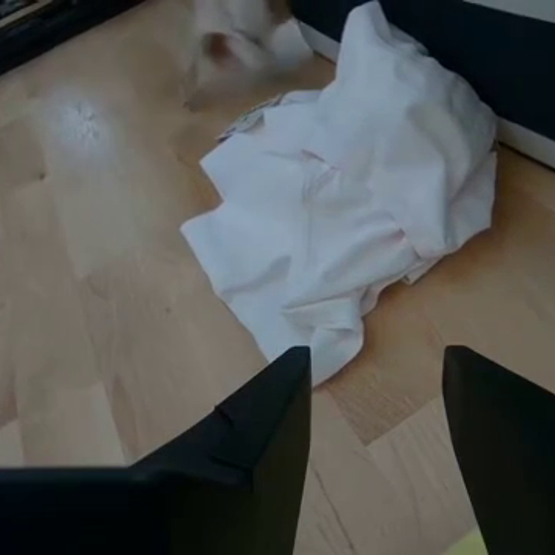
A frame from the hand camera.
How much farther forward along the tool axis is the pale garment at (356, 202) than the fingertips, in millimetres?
around 115 millimetres
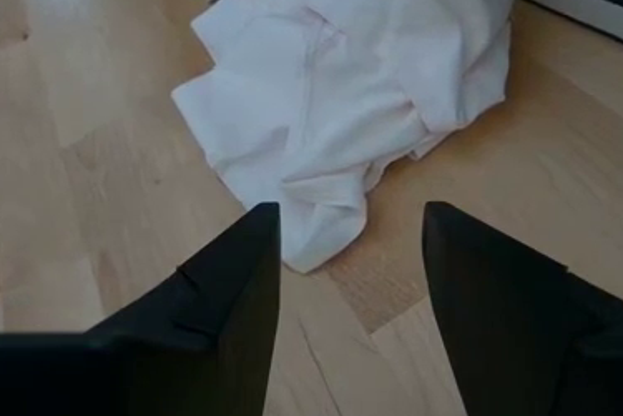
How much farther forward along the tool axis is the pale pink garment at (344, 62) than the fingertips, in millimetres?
around 118 millimetres
